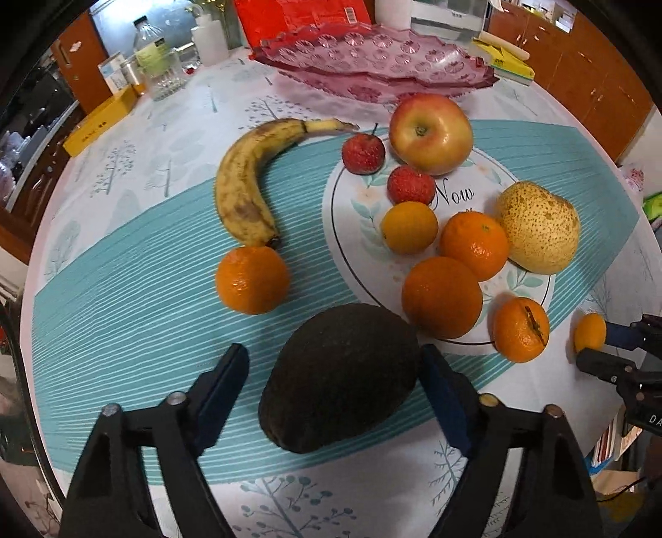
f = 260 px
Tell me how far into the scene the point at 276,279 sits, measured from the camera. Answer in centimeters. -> 12.6 cm
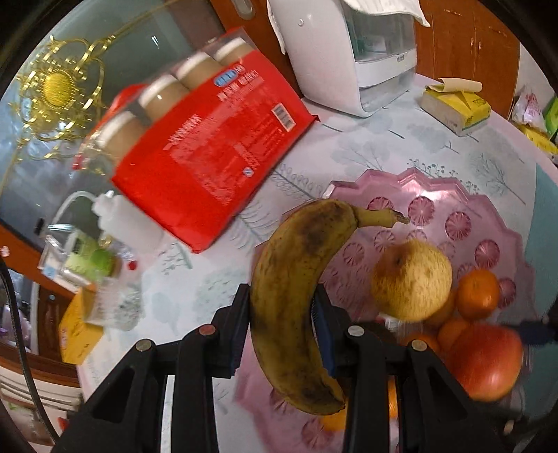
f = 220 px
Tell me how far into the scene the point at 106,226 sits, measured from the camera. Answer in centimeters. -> 24.4 cm
